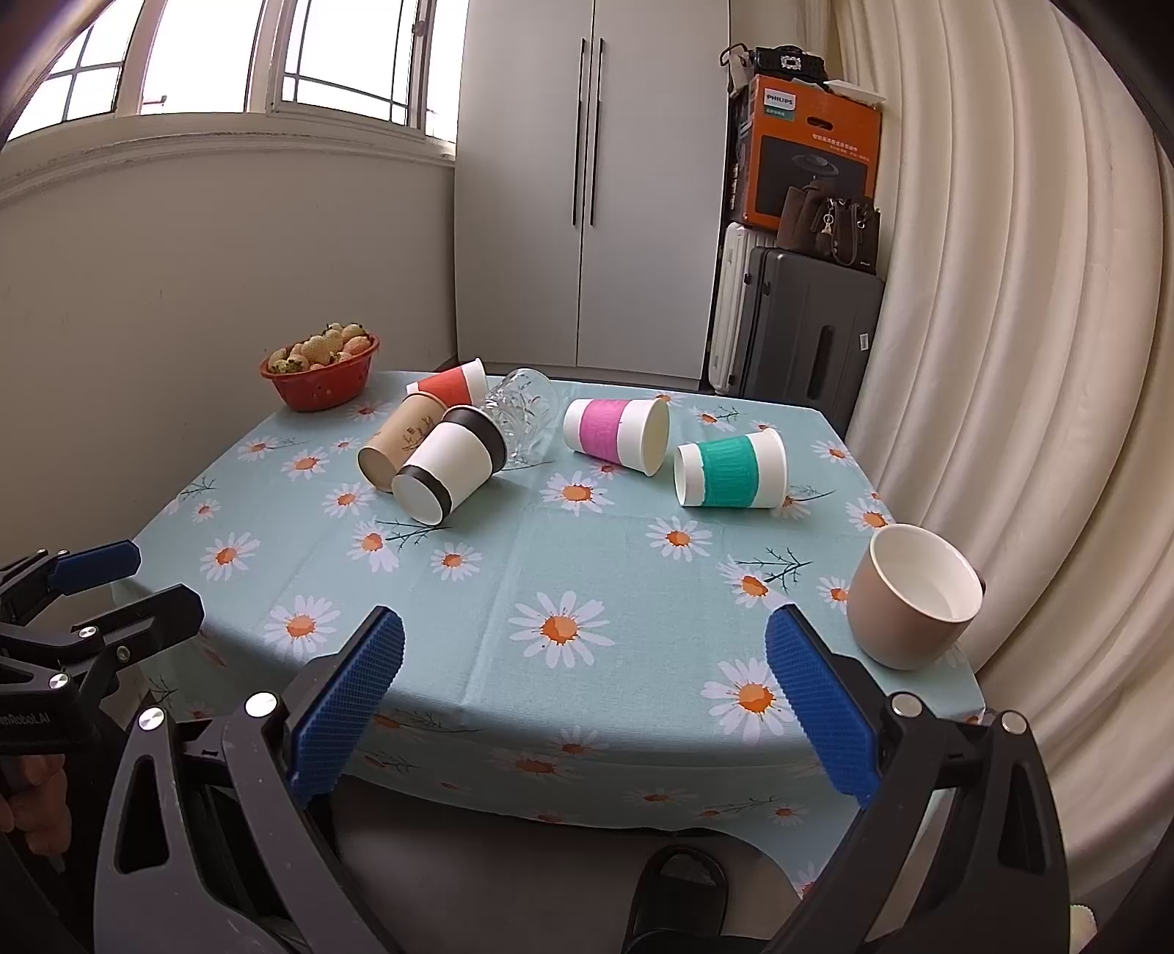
Prompt: If the black-banded white cup located at (462,452) were stacked directly on top of the kraft cup located at (915,591), which way would the black-banded white cup located at (462,452) have to shift sideways in the image: right or left? Format: JSON
Response: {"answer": "right"}

Prompt: Which side of the kraft cup located at (915,591), left or right from the camera's view, can a gripper come in from sideways with no risk of bumping the teal-banded cup located at (735,472)? Format: JSON
Response: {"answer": "right"}

Prompt: Measuring how far the black-banded white cup located at (462,452) is from the teal-banded cup located at (735,472), with the tape's end hooked on the teal-banded cup located at (735,472), which way does the tape run across the photo: right or left? Format: JSON
Response: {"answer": "left"}

